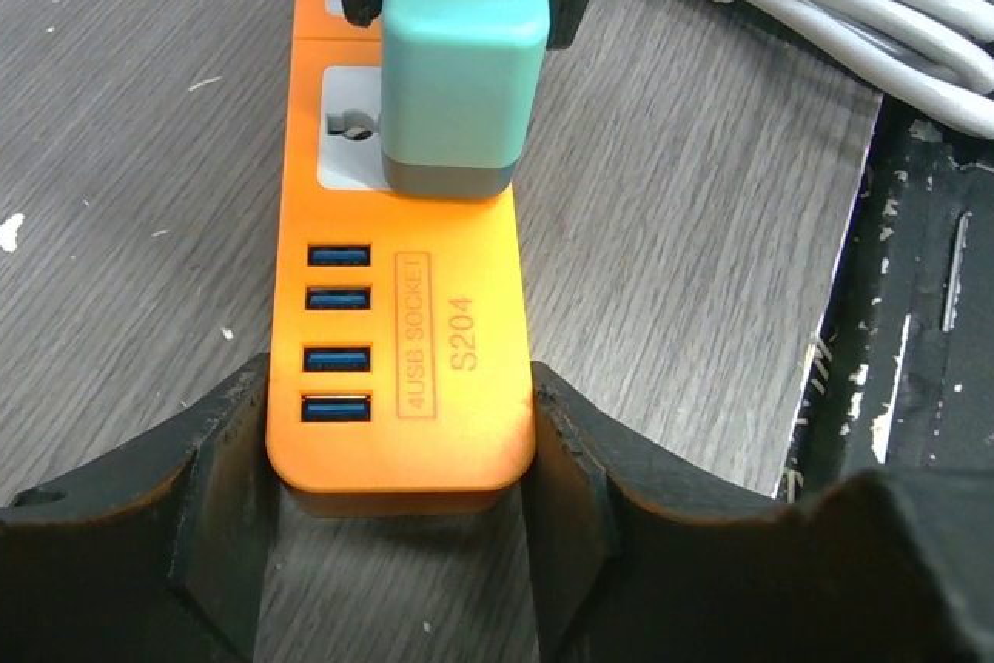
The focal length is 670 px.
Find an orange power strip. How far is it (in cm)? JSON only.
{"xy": [398, 430], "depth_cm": 11.7}
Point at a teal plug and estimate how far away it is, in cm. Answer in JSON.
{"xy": [466, 6], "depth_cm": 9.8}
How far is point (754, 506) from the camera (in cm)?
7.0
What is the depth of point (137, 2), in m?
0.198
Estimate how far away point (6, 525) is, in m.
0.045
